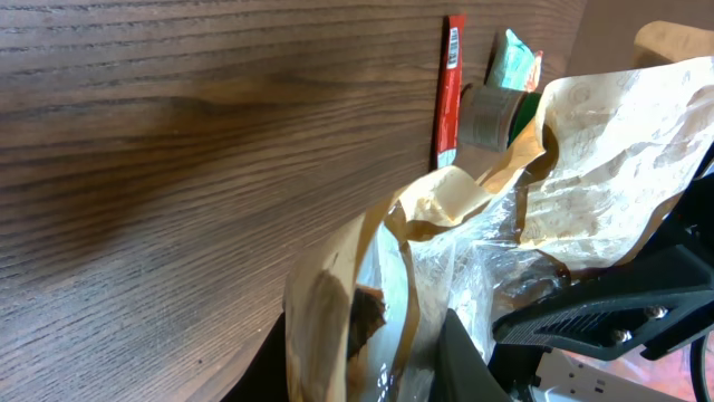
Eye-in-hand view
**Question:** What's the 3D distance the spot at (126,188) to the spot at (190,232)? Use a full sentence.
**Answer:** The vector from the spot at (126,188) to the spot at (190,232) has a length of 0.038 m.

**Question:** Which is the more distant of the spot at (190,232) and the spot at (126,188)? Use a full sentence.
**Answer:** Measured from the camera, the farther of the spot at (190,232) and the spot at (126,188) is the spot at (190,232).

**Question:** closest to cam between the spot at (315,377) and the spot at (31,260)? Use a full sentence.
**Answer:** Of the two, the spot at (315,377) and the spot at (31,260), the one nearest the camera is the spot at (315,377).

